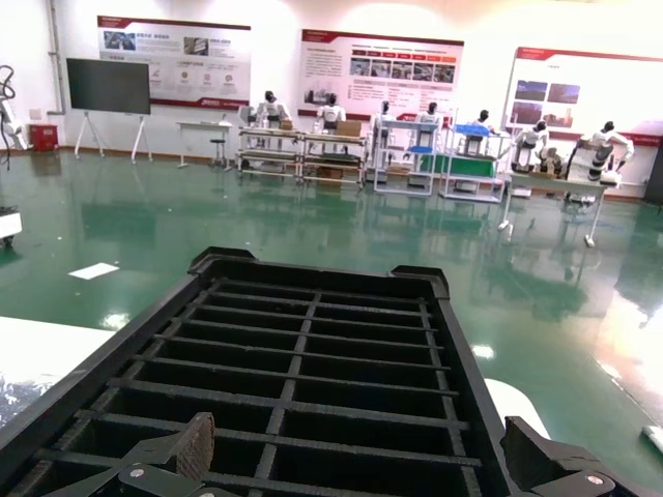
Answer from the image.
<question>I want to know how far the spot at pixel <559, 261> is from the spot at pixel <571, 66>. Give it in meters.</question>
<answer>~3.786 m.</answer>
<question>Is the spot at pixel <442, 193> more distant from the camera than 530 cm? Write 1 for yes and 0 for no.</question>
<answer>1</answer>
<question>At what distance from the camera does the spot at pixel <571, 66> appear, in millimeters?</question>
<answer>~6100 mm.</answer>
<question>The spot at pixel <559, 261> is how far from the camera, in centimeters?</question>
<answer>~407.3 cm.</answer>
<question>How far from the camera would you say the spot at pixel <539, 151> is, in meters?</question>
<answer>~5.607 m.</answer>
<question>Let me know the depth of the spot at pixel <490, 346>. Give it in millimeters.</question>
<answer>~2263 mm.</answer>
